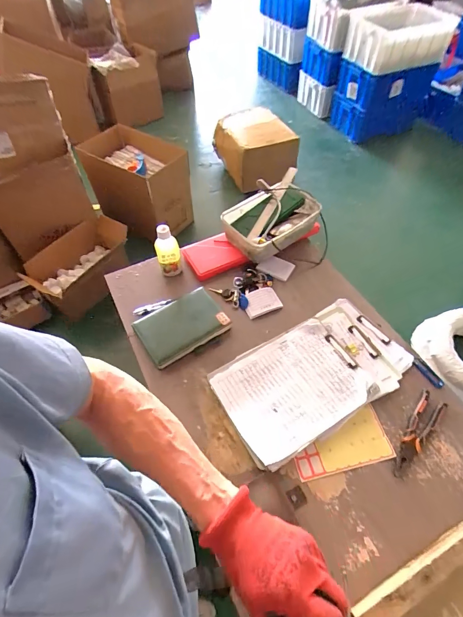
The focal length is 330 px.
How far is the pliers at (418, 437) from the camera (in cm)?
67.0
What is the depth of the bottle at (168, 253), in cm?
88.6
